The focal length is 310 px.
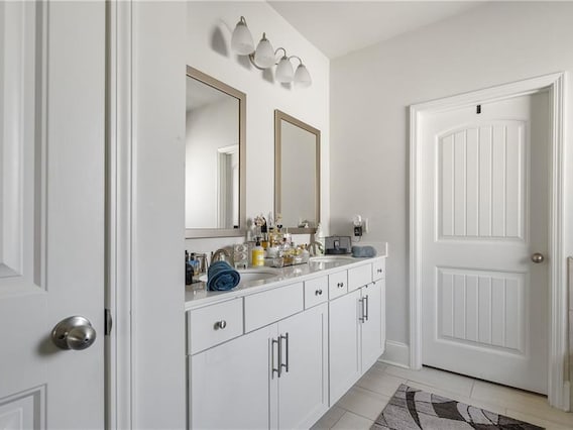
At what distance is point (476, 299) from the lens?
2.15m

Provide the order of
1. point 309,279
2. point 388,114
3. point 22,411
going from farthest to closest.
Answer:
point 388,114, point 309,279, point 22,411

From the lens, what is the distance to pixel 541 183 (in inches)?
75.9

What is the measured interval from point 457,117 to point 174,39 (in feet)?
7.00

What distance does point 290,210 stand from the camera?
7.51ft

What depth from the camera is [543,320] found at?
191 centimetres

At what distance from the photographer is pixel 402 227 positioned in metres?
2.39

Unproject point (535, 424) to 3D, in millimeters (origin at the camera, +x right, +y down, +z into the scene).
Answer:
(1404, 1180, 1666)

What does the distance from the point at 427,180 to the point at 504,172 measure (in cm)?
51

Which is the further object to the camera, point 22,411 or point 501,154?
point 501,154

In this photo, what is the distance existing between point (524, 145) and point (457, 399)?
1.72 meters

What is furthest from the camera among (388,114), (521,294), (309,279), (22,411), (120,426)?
(388,114)

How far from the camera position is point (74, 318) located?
0.64 m

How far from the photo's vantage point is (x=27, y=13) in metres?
0.62

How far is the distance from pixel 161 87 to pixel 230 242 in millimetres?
1144

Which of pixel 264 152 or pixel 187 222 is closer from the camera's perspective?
pixel 187 222

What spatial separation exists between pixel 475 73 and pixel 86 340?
2.62m

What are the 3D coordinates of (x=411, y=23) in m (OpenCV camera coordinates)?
(0.96, -1.47, 2.30)

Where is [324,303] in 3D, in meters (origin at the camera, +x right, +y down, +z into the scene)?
(0.21, 0.48, 1.65)

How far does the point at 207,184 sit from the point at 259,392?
106cm

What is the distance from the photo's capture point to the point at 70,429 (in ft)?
2.12

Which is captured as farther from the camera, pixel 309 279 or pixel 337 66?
pixel 337 66

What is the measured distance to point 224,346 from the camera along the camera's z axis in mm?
1114
